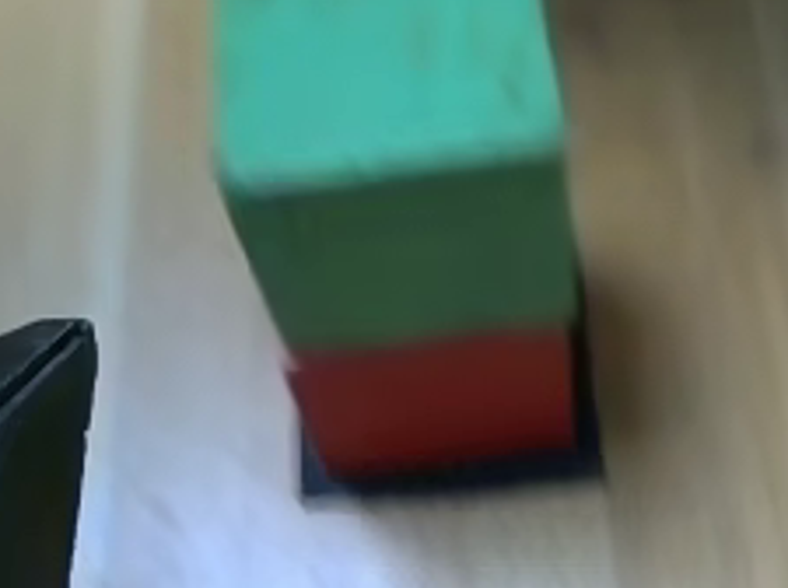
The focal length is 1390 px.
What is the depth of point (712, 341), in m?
0.221
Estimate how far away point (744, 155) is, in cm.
23.9
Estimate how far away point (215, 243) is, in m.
0.245
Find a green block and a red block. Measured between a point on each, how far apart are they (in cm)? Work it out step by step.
Green block: at (397, 194), depth ≈ 16.3 cm
Red block: at (425, 404), depth ≈ 20.2 cm
Difference across the image ≈ 2.8 cm
Depth difference = 20.2 − 16.3 = 3.9 cm
Straight-line distance = √(difference across the image² + depth difference²) = √(2.8² + 3.9²) = 4.8 cm
